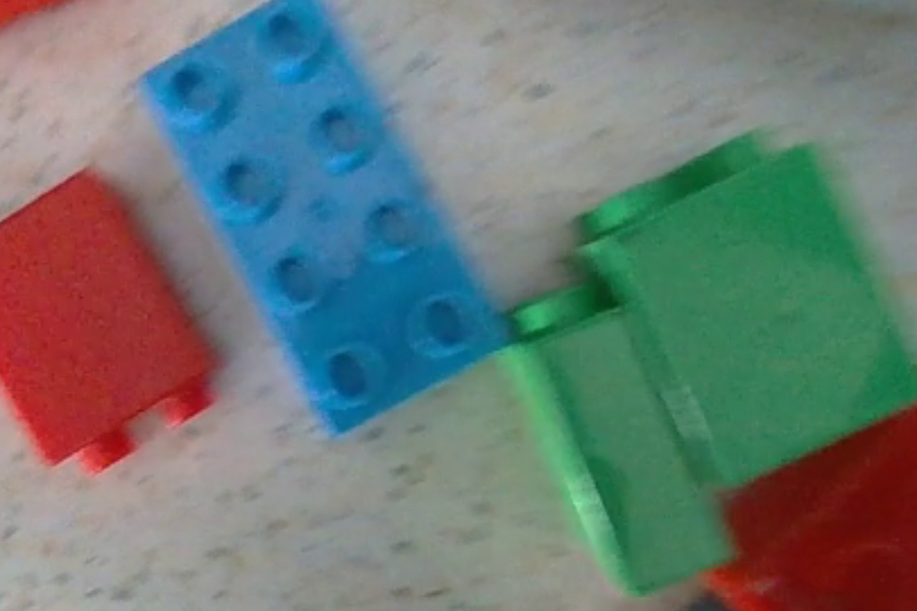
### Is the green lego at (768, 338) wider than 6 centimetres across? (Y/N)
N

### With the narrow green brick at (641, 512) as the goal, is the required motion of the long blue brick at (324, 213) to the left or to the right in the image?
Right

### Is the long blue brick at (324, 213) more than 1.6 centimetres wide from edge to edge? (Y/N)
Y

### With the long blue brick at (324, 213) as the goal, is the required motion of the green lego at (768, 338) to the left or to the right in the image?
Left

